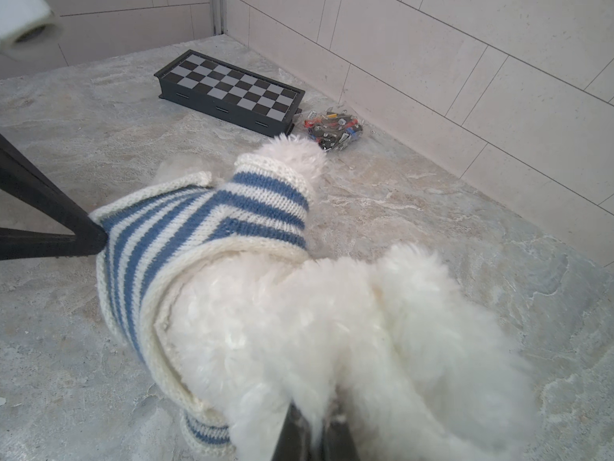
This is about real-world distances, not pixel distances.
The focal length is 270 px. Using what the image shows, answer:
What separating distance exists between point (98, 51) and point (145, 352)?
728mm

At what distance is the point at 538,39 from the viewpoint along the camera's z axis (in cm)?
43.0

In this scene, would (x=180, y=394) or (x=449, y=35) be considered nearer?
(x=180, y=394)

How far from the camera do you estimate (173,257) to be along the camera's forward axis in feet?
0.41

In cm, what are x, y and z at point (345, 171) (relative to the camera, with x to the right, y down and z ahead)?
(7.1, -9.9, 49.7)

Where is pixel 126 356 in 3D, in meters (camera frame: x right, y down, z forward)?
(-0.176, 0.115, 0.254)

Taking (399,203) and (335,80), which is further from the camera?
(335,80)

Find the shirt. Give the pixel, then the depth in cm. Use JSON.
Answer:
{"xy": [190, 213], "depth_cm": 13.5}

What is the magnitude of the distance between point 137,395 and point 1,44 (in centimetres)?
24.8

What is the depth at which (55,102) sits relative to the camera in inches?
17.61

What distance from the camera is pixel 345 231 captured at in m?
0.41

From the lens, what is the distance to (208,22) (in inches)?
29.74

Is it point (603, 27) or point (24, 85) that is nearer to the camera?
point (603, 27)

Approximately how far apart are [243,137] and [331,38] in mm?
320

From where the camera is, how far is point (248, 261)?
0.399ft

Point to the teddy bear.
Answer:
(313, 319)

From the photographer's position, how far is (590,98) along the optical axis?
42.5 centimetres

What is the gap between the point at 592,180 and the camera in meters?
0.47

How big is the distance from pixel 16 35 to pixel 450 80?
0.59 metres
